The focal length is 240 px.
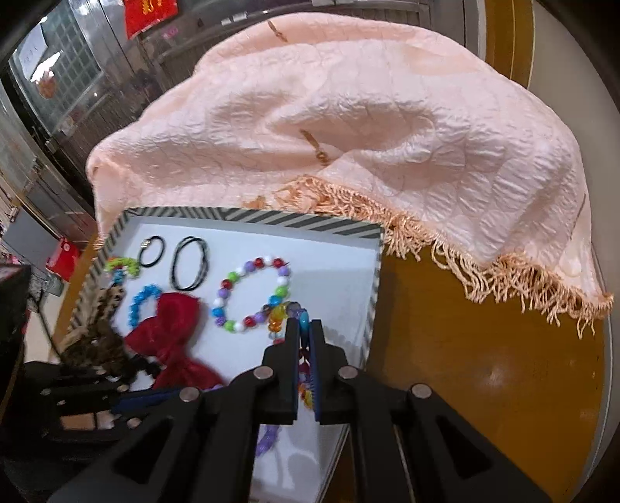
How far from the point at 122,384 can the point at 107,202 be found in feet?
0.900

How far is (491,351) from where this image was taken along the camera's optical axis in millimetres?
138

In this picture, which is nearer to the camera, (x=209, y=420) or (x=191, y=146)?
(x=209, y=420)

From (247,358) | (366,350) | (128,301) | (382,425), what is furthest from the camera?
(128,301)

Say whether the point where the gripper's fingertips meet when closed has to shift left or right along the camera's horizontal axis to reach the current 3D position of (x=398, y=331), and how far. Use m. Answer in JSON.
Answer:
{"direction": "right", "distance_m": 0.076}

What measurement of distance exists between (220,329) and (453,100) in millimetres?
263

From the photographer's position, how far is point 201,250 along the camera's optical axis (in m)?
0.237

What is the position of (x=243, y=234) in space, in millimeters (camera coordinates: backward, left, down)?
(-236, 57, -30)

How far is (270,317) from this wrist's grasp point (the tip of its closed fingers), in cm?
6.2

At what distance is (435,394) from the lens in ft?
0.203

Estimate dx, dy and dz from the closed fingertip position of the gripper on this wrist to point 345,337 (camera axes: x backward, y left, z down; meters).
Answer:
(-0.041, -0.034, 0.019)

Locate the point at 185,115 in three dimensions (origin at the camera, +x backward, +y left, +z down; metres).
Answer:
(-0.214, 0.134, -0.175)

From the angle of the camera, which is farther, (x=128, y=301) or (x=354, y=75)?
(x=128, y=301)

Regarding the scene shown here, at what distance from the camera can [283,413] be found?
0.210ft

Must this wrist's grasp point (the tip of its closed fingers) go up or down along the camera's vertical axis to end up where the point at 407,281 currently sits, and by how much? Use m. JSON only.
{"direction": "up", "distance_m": 0.022}

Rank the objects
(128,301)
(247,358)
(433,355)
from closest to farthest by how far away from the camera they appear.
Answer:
(433,355)
(247,358)
(128,301)

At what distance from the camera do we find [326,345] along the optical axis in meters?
0.099

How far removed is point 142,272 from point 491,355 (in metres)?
0.374

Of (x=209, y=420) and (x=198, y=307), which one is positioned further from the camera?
(x=198, y=307)

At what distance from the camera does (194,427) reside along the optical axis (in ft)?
0.171

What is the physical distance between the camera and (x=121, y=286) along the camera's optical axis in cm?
23.7

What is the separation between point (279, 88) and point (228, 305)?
0.239m

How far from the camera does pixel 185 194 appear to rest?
303 mm

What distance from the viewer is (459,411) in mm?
123

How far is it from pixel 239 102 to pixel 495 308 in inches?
12.92

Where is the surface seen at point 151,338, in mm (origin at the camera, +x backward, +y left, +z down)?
(-175, 132, 67)

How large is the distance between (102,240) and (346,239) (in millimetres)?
410
